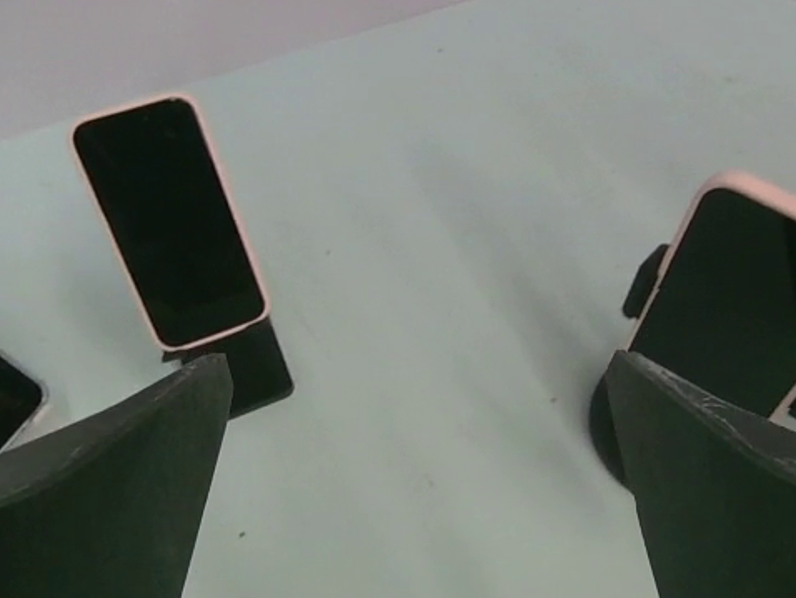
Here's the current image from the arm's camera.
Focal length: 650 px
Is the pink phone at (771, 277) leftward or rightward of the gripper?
right
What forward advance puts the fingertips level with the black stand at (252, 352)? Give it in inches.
7.2 in
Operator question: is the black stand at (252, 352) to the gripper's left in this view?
yes
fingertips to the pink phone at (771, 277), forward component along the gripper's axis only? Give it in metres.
0.081 m
